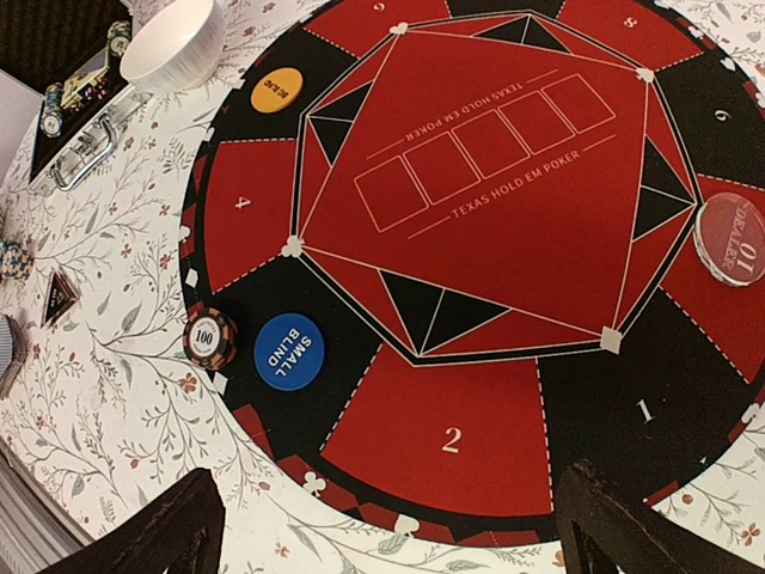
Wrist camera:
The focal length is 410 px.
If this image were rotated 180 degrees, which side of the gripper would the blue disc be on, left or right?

right

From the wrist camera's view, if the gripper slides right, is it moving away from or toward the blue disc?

away from

